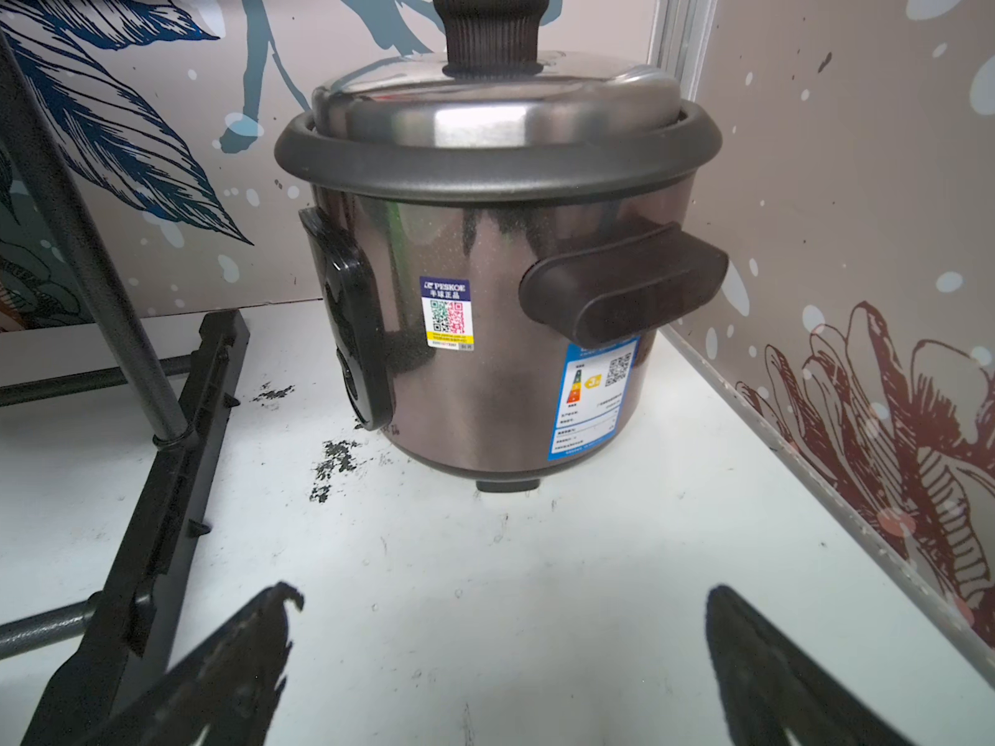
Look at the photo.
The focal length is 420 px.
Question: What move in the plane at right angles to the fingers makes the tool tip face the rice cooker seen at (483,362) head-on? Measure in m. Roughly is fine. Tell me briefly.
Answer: Go 0.01 m left and 0.01 m up.

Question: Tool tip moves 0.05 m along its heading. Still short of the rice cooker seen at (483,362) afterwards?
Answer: yes

